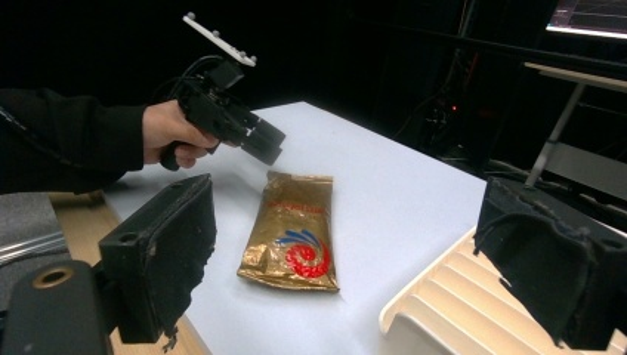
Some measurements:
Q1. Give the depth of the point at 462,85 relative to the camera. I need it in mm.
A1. It's roughly 2066mm from the lens.

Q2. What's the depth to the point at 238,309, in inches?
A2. 11.1in.

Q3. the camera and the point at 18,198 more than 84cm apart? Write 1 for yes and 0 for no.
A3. 1

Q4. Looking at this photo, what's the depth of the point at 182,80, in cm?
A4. 34.0cm from the camera.

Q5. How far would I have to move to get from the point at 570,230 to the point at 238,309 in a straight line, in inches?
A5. I'd say 10.5in.

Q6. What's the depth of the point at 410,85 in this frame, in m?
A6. Looks like 1.617m.

